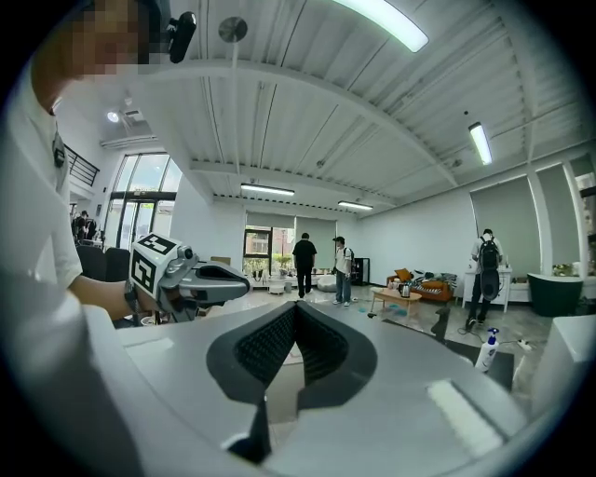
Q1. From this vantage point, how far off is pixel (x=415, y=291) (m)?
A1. 2.771 m

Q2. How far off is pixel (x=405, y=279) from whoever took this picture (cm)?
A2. 335.0 cm

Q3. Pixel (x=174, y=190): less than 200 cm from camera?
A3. No

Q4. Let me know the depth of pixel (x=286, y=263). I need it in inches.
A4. 197.2 in

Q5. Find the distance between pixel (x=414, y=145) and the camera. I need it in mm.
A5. 1495 mm

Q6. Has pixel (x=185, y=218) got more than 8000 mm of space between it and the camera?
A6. No

